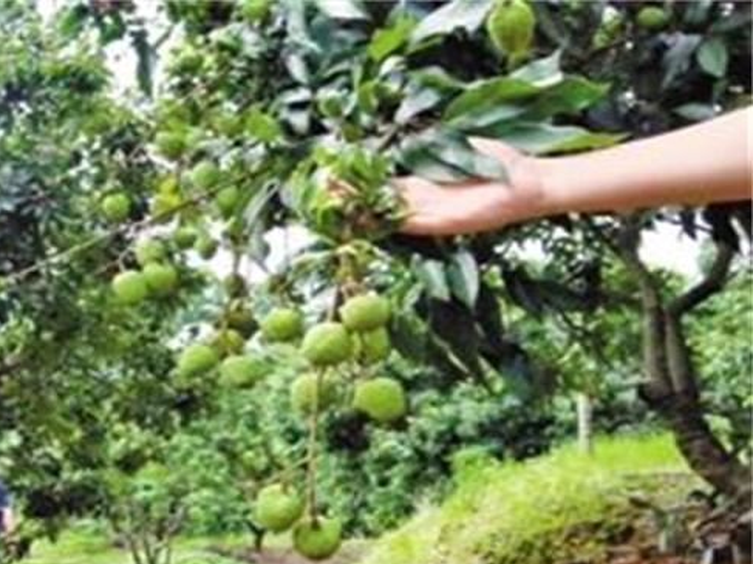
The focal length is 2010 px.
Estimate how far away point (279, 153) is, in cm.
219.0
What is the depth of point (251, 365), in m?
2.03
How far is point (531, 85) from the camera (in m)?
1.84
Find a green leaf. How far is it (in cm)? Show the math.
Location: (549, 138)
Opposite edges: (481, 133), (622, 139)
Span in pixels = √((622 − 481)² + (139 − 133)²) = 141 px
Physical span ≈ 12.7 cm
Distance = focal length × physical span ÷ span in pixels = 2010 × 12.7 ÷ 141 = 181.0 cm
